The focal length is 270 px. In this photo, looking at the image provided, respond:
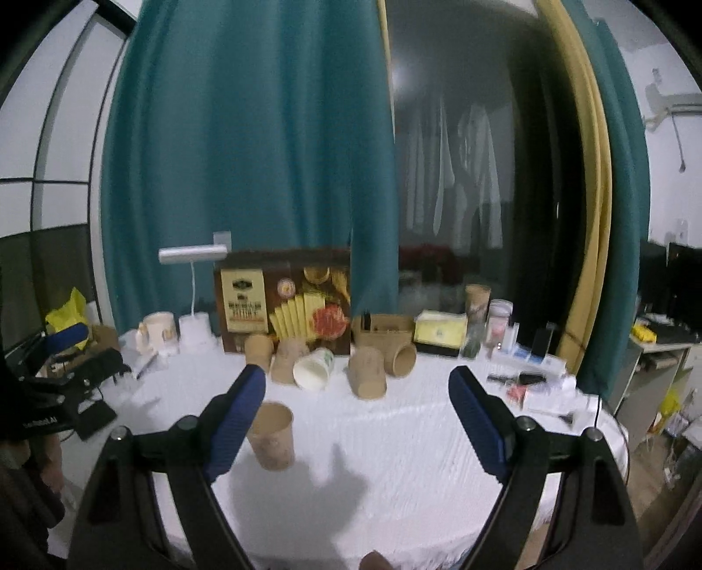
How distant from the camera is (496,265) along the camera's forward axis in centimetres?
128.4

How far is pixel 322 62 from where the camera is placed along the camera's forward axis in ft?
1.791

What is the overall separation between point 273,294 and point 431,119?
3.744 ft

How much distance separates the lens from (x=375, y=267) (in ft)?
2.249

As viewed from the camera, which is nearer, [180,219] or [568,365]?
[180,219]

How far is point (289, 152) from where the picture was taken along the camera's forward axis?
626 millimetres

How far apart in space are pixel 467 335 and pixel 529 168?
36.41 inches

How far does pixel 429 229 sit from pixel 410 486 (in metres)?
1.146

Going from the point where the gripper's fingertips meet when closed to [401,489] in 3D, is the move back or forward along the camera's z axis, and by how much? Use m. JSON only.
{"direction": "forward", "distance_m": 0.147}

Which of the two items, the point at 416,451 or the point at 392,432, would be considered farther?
the point at 392,432

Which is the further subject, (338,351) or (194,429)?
(338,351)

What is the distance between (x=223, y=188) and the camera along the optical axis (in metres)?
0.626

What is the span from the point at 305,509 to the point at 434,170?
1335 mm

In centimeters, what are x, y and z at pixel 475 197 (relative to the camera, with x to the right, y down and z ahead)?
(64.9, -51.3, 127.0)

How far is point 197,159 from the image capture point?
0.589m

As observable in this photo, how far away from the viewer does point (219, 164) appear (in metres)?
0.603

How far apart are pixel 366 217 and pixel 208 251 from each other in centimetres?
38.1

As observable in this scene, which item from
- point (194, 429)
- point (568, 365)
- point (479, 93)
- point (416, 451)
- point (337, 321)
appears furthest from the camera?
point (479, 93)

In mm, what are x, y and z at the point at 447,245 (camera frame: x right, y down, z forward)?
(469, -243, 1288)

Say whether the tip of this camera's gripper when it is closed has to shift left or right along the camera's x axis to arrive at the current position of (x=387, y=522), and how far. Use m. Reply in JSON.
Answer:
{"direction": "right", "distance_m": 0.038}

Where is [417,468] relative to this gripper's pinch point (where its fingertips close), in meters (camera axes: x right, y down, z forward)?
(0.087, 0.209, 0.181)

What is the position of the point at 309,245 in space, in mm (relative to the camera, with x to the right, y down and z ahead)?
(-124, -131, 727)

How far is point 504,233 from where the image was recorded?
1.213 metres

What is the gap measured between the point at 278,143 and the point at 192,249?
1.149 ft

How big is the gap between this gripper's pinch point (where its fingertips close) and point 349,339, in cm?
51.2

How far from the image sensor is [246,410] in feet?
0.292

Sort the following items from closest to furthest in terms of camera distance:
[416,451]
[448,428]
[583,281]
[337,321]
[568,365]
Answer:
1. [416,451]
2. [448,428]
3. [337,321]
4. [583,281]
5. [568,365]
